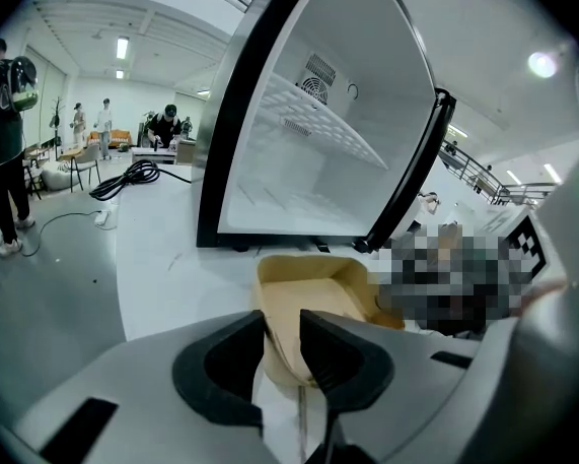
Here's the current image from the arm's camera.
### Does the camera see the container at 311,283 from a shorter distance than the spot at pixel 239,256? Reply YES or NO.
YES

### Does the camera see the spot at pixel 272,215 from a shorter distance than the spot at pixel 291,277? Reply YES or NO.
NO

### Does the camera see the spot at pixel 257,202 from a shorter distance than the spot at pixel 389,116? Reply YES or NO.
YES

